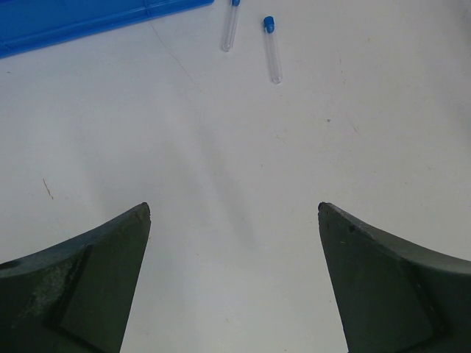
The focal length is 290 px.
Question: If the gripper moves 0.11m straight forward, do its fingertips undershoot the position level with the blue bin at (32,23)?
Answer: Yes

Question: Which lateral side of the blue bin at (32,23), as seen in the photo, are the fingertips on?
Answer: Right

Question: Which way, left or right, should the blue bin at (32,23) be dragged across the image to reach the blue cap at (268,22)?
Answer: Right

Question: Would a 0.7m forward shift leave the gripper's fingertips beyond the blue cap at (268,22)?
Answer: Yes

